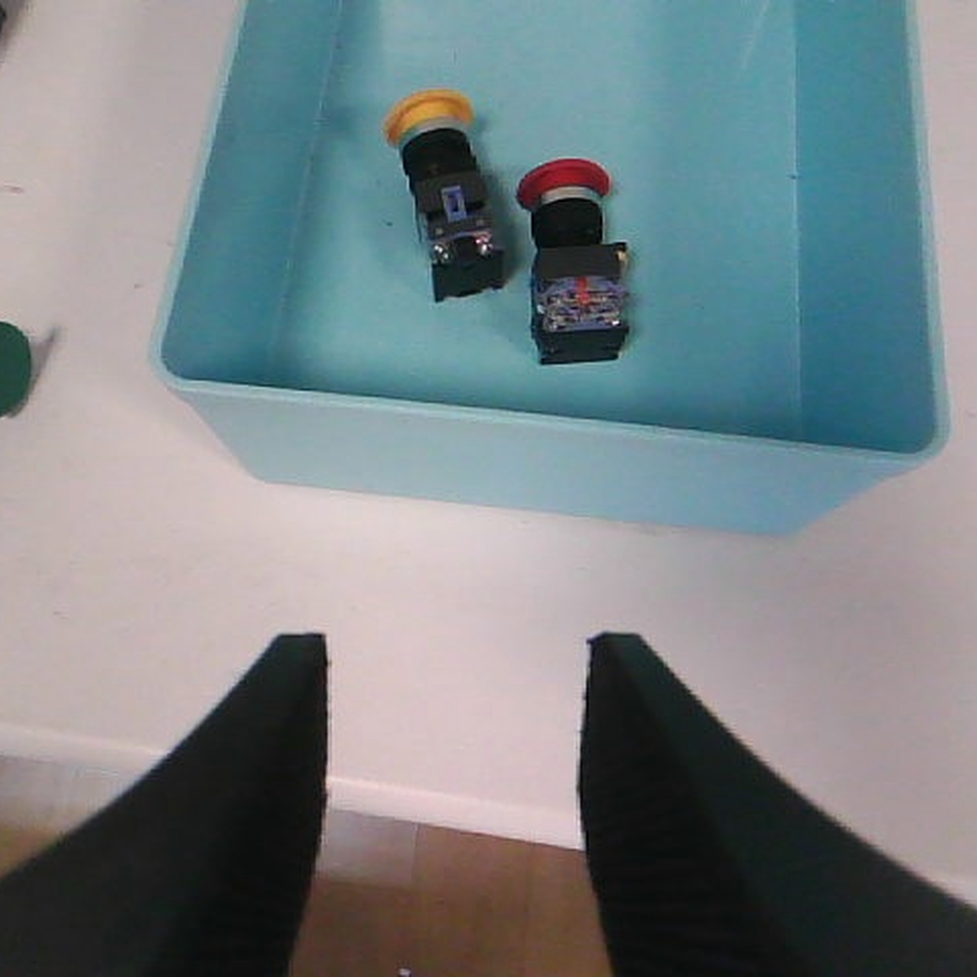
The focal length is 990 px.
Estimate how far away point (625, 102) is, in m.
0.45
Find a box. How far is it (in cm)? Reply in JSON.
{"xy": [774, 385], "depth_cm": 39.8}
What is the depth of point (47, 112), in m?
0.46
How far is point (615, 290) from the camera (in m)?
0.38
